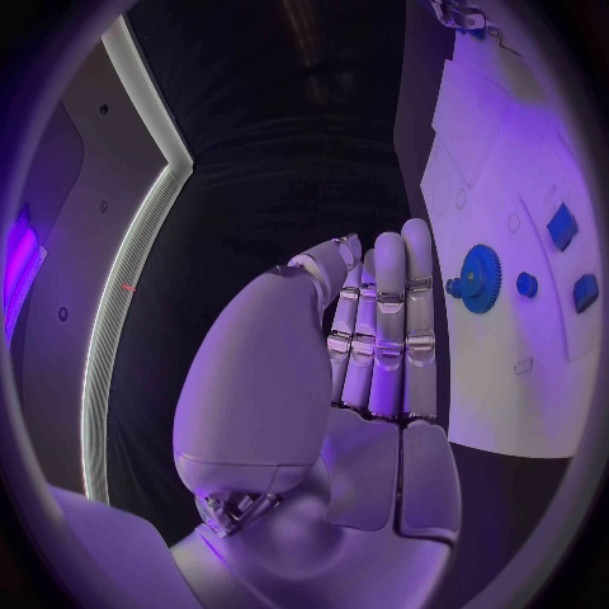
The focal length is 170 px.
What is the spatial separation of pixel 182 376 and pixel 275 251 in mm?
654

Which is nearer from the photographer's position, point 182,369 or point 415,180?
point 415,180

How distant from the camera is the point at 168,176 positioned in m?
0.949

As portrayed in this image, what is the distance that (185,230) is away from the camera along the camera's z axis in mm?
899

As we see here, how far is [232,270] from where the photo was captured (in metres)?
0.750

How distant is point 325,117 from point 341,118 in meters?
0.094

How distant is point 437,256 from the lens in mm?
250

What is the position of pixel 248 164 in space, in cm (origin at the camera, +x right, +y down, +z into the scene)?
(-37.2, -70.8, 91.6)

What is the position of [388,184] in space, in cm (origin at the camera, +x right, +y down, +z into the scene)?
(39.1, -46.6, 70.7)

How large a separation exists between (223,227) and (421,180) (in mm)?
884

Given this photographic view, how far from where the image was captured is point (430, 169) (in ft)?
0.789

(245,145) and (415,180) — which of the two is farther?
(245,145)

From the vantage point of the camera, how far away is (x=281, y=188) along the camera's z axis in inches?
32.12

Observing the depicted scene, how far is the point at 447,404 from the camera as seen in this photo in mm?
189

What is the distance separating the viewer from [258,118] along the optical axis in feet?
2.731

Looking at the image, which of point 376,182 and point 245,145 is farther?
point 245,145

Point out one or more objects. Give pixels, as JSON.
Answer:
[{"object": "gear", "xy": [478, 277]}]

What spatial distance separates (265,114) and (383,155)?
2.417 feet
